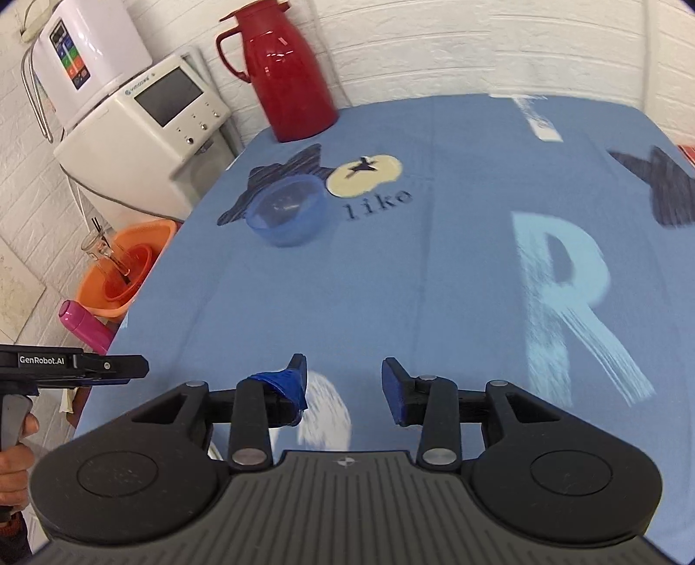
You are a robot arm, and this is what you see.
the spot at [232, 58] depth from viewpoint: 551 mm
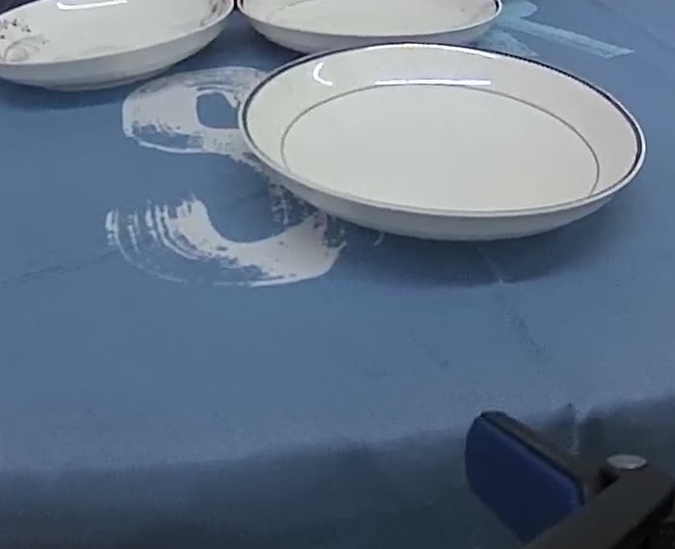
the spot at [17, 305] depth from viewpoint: 250 mm
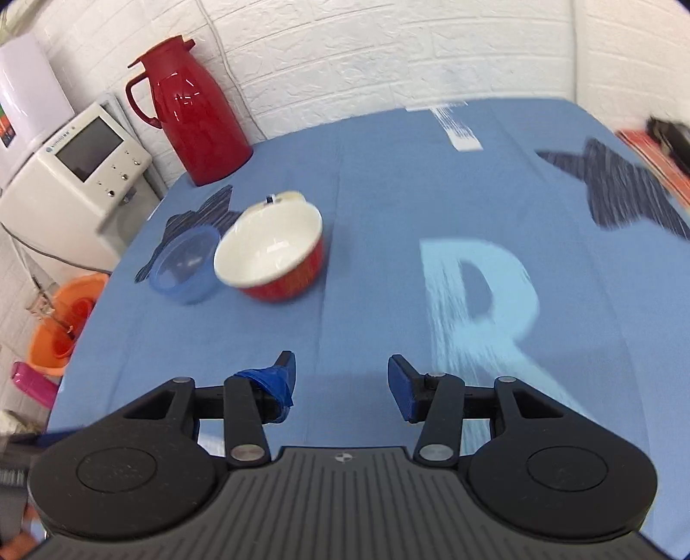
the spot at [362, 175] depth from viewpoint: 399 mm
